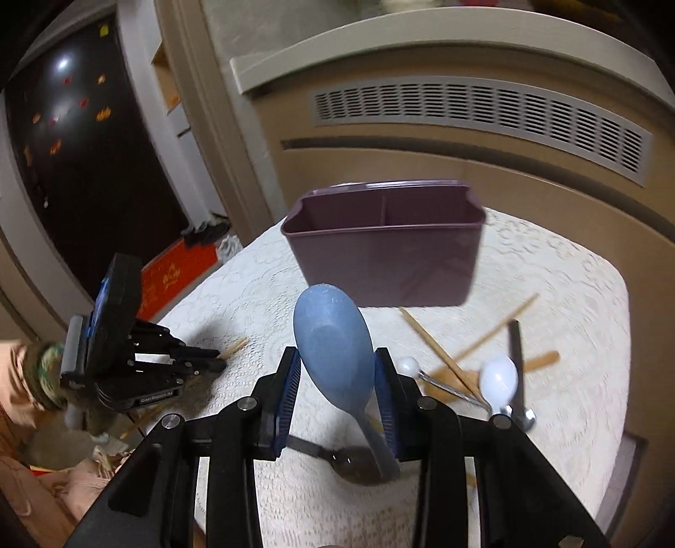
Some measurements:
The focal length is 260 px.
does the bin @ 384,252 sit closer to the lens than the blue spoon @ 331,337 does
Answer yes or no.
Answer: No
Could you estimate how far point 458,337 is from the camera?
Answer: About 23.2 centimeters
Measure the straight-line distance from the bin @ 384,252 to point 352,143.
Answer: About 33.8 centimeters
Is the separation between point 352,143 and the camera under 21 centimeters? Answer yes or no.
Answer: No
